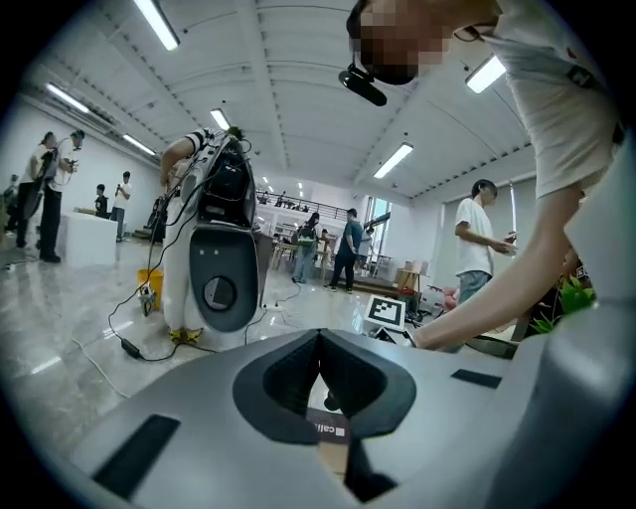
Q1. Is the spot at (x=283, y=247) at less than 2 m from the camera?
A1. No.

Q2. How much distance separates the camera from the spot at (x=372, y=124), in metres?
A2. 1.86 m.

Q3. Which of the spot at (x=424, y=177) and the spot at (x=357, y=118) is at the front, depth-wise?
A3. The spot at (x=357, y=118).

